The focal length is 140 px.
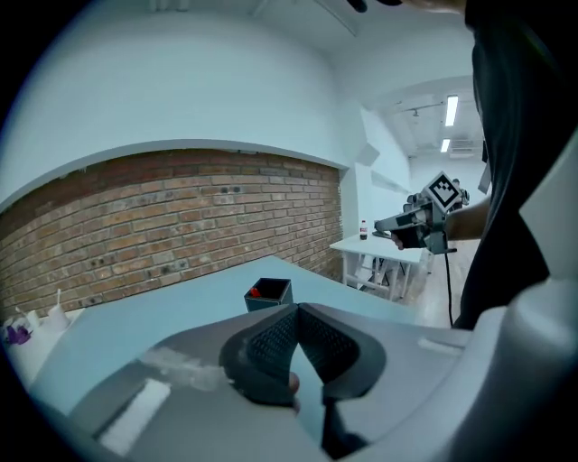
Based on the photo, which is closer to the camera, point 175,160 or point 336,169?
point 175,160

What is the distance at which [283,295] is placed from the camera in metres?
0.267

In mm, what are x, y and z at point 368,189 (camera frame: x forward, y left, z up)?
(1263, -781, 464)

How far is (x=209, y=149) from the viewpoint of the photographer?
1.903ft

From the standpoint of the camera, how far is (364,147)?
3.261ft

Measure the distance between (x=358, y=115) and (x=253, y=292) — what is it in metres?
1.485

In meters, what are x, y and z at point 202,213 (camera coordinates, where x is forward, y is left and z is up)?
(0.606, 0.444, 0.103)

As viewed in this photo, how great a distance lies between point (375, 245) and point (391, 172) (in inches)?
85.83

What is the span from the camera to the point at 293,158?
921mm

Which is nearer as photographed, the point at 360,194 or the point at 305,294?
the point at 305,294

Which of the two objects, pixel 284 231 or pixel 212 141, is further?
pixel 284 231

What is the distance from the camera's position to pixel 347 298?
0.380 meters

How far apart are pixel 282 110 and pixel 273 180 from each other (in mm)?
451

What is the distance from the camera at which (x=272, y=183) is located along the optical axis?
0.835m

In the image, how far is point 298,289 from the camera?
467mm

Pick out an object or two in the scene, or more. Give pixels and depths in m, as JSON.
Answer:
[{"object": "pen holder", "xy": [269, 294], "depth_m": 0.333}]

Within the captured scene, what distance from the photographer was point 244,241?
0.756 m

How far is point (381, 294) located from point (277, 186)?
1.501 meters
